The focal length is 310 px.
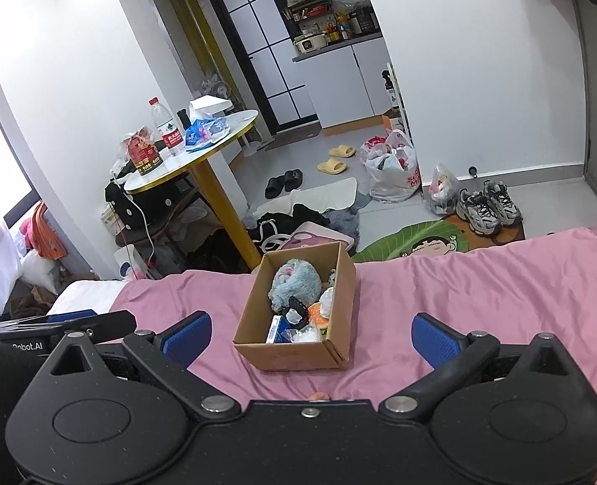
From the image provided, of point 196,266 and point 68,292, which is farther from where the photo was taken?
point 196,266

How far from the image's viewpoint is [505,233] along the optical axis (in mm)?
1061

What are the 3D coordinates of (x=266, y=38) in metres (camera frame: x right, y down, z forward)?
(-0.329, -1.996, 2.590)

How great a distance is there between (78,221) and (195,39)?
2.32 m

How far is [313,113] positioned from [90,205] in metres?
2.31

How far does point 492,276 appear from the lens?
0.45 m

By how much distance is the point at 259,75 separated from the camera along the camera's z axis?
113.11 inches

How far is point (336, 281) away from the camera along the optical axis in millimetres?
470

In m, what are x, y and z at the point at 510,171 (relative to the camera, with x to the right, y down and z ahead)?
(1.004, -0.340, 1.216)

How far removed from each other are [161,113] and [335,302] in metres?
0.88

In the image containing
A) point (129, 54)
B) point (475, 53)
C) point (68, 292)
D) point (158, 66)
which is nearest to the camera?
point (475, 53)

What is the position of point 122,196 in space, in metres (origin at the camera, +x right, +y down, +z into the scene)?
(-0.859, -0.219, 1.341)

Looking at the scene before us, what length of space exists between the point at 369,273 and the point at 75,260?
87.24 inches

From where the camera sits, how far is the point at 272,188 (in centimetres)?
206.1

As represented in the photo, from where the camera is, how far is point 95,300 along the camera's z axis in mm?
948

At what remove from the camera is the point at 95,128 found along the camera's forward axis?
1.37 meters

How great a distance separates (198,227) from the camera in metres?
1.78

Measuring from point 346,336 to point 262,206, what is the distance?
163.3 centimetres

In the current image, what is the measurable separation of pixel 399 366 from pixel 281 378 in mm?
191

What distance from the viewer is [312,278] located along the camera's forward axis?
54.3 centimetres

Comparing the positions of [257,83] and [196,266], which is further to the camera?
[257,83]

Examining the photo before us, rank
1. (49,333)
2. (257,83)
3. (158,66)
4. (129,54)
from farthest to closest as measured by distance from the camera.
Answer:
(257,83)
(158,66)
(129,54)
(49,333)

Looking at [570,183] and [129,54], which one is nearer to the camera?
[570,183]
